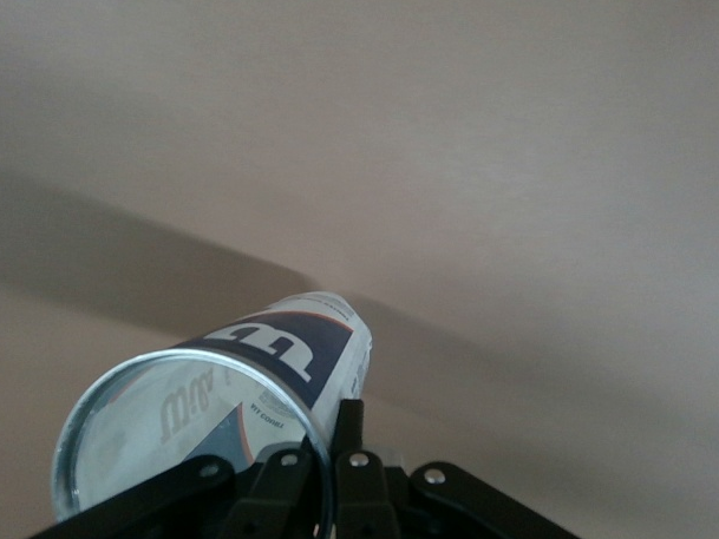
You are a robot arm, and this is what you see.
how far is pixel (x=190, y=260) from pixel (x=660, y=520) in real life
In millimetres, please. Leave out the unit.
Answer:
534
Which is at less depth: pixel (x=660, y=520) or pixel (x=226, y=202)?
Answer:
pixel (x=226, y=202)
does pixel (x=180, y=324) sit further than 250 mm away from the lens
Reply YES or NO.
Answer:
YES
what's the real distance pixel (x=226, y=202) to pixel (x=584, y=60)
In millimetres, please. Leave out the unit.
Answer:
285
